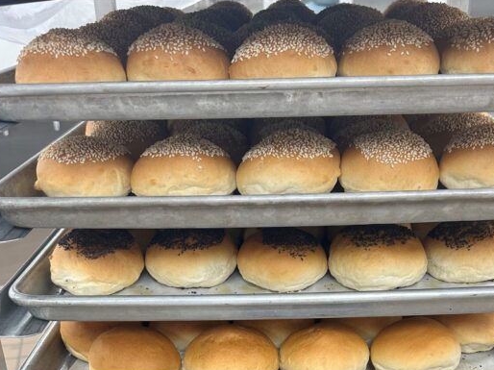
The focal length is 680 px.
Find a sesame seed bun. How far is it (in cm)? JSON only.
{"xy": [184, 168], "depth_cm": 55.1}
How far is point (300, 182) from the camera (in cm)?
54.7
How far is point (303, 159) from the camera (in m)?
0.55
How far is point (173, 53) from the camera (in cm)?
53.8
